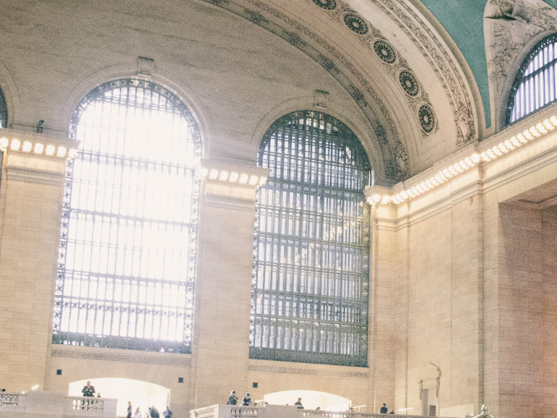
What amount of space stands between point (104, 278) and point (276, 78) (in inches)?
364

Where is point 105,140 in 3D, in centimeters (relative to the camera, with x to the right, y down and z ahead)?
(-574, -226, 3585)

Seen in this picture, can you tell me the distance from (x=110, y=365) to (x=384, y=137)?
12.9 metres

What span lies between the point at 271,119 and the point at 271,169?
1.76 meters

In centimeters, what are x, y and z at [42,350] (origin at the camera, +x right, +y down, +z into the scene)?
(-723, 439, 3295)

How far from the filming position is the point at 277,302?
36.5 metres

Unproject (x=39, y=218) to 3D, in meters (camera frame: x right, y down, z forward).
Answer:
(-7.47, 0.31, 33.86)

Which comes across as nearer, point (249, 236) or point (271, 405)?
point (271, 405)

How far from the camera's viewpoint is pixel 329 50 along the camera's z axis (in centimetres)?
3739

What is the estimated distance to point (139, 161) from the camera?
36.1 meters

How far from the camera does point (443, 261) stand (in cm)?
3373

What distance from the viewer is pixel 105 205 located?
117ft

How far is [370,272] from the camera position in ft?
122

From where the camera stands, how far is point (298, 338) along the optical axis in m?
36.3

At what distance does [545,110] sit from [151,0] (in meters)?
14.8

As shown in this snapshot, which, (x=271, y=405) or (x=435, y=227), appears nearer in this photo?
(x=271, y=405)

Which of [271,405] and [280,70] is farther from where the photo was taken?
[280,70]

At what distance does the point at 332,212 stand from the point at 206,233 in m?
4.82

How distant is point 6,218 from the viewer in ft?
110

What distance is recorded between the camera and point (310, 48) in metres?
37.6

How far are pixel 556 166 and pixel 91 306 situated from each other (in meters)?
15.7
